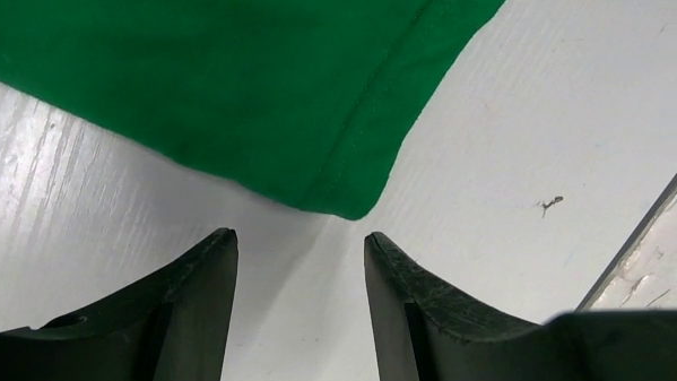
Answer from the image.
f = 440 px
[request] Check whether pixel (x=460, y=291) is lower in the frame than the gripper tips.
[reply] Yes.
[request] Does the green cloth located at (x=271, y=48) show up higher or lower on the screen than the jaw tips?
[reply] The green cloth located at (x=271, y=48) is higher in the picture.
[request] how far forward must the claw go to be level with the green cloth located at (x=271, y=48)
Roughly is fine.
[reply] Still 0.04m.
